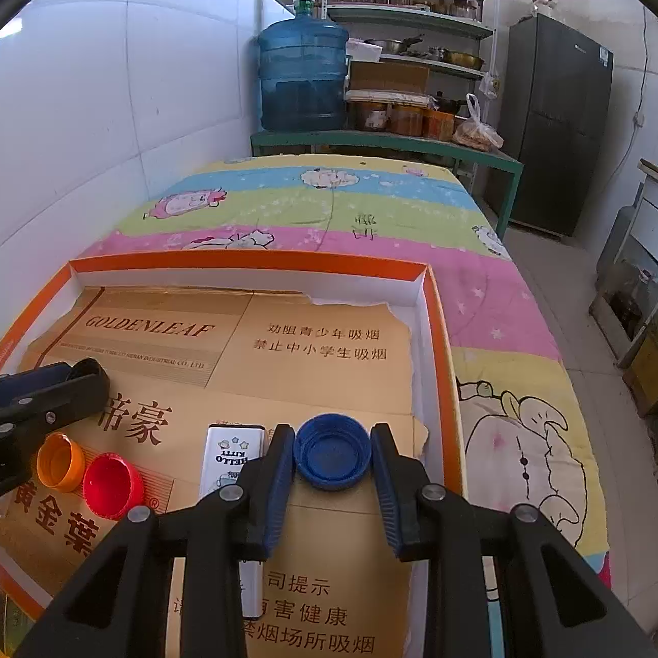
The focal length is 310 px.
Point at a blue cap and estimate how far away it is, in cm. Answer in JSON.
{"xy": [331, 445], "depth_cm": 12.3}
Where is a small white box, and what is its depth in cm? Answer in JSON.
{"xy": [232, 445], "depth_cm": 11.7}
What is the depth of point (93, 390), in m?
0.13
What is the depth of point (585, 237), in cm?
151.1
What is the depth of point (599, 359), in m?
0.89
